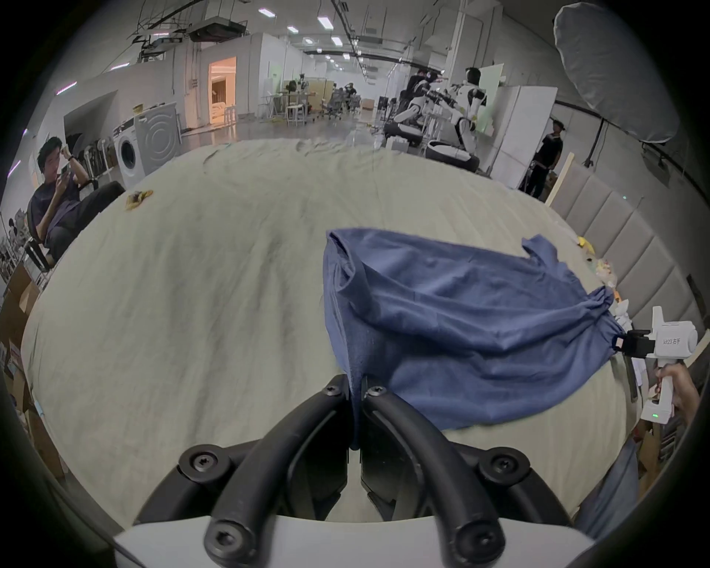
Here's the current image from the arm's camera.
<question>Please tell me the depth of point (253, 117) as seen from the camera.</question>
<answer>approx. 413.9 cm</answer>
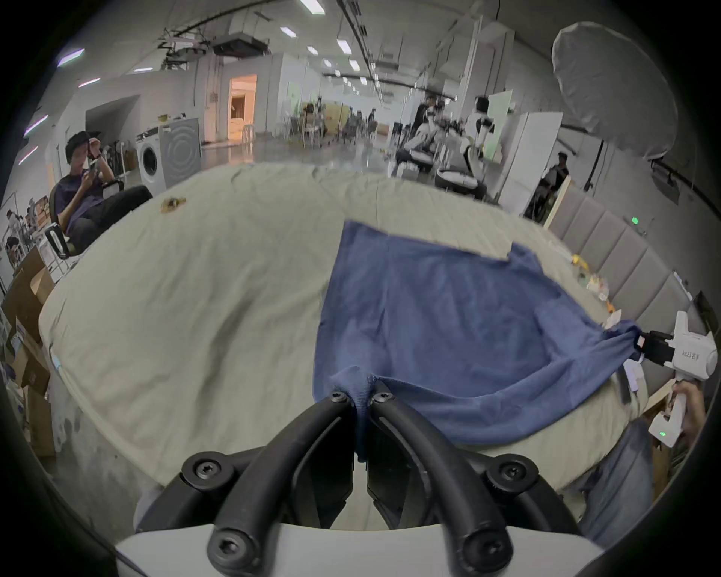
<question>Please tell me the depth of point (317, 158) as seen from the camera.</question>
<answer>approx. 335.9 cm</answer>
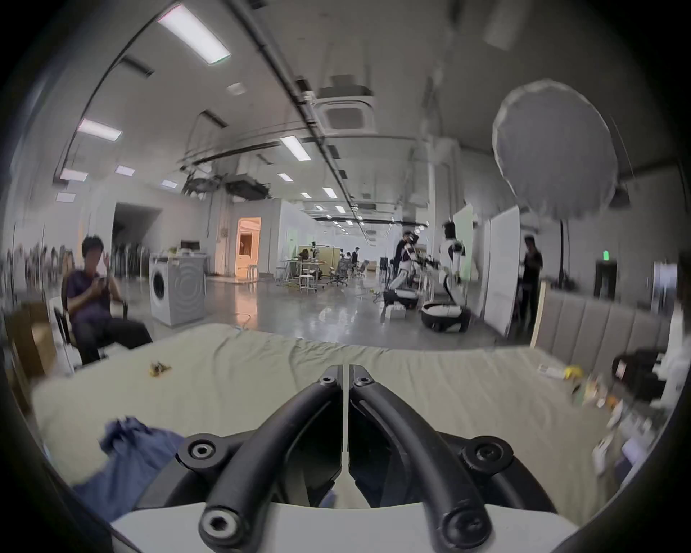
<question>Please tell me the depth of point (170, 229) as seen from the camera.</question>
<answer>approx. 494.2 cm</answer>
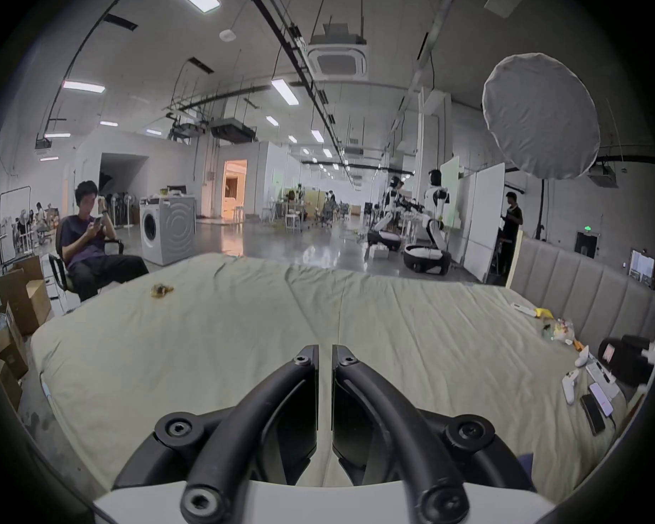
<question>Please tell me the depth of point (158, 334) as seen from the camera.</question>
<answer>approx. 37.6 cm</answer>
